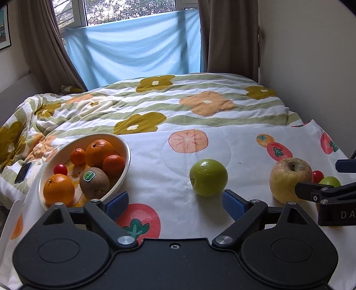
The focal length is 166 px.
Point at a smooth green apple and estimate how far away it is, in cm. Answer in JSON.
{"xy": [208, 177], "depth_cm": 21.6}
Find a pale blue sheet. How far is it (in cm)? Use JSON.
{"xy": [138, 51], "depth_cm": 128.4}
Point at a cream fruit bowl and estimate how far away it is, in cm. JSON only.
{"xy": [125, 171], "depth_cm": 24.3}
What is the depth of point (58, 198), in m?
0.201
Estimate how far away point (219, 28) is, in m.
1.021
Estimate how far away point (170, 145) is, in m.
0.333
